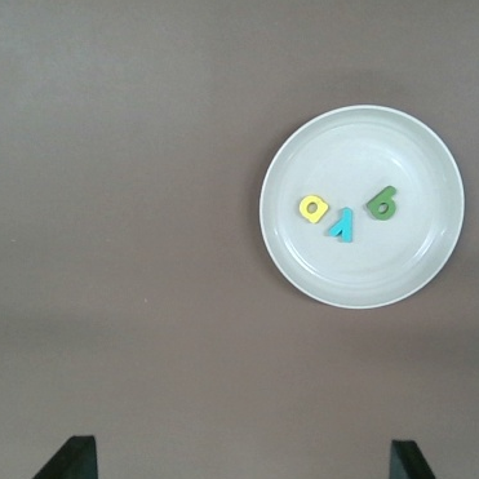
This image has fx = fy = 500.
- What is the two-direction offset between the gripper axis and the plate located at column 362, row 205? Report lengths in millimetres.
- 95 mm right, 83 mm up.
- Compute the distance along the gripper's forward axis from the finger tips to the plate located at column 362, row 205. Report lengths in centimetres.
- Approximately 34.9 cm.
